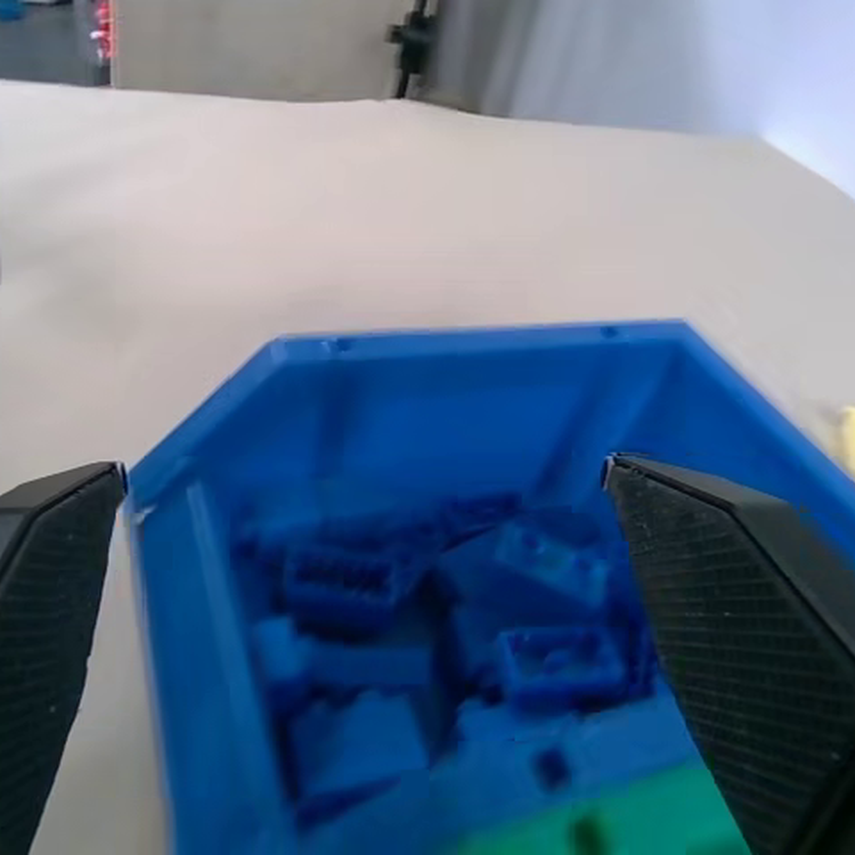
What width must the gripper clear to close on the block at (x=560, y=667) in inches? 0.8 inches
What depth does the camera see the block at (x=560, y=667) at in inches? 7.7 inches
